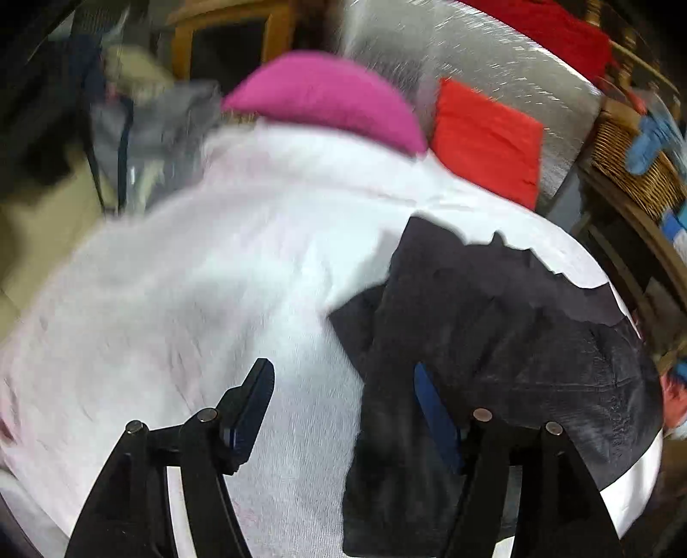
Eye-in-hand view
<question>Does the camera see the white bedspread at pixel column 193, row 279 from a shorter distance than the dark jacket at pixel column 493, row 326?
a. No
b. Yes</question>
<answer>a. No</answer>
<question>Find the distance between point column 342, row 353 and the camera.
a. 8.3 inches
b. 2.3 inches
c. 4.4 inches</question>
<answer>a. 8.3 inches</answer>
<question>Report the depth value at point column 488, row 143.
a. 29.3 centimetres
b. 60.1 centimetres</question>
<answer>b. 60.1 centimetres</answer>
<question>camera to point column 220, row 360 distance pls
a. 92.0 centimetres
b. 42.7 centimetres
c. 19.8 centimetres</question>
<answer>c. 19.8 centimetres</answer>
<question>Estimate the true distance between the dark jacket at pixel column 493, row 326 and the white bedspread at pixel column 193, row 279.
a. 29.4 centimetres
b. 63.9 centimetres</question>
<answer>a. 29.4 centimetres</answer>
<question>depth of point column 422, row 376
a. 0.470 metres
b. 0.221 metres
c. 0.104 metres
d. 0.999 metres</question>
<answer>c. 0.104 metres</answer>
